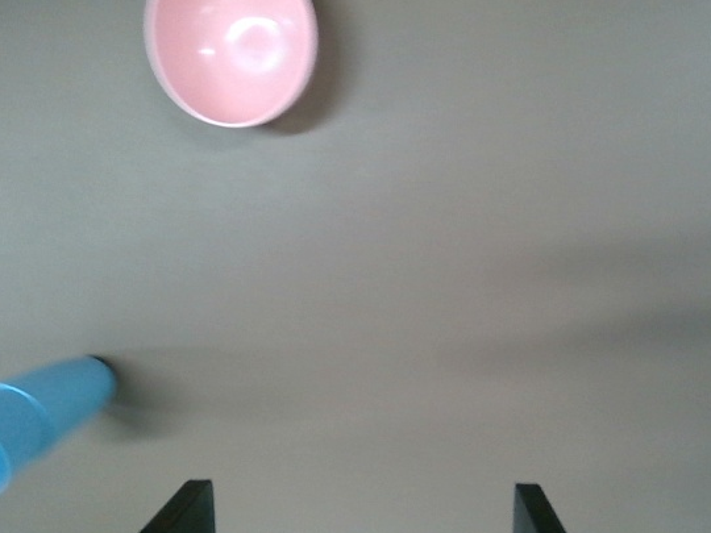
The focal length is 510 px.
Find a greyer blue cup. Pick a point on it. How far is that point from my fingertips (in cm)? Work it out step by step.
Where the fingertips would meet: pixel (368, 495), depth ≈ 16.4 cm
Greyer blue cup: pixel (32, 409), depth ≈ 43.0 cm
Forward = object depth - fingertip depth = 43.0 - 16.4 = 26.6 cm
Right of the fingertips ≈ -30.5 cm
Down from the fingertips ≈ 2.6 cm
Straight-line distance = √(forward² + right² + down²) = √(26.6² + (-30.5)² + 2.6²) = 40.6 cm
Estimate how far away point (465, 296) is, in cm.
48.2
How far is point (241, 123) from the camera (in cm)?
40.8
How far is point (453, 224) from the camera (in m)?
0.466
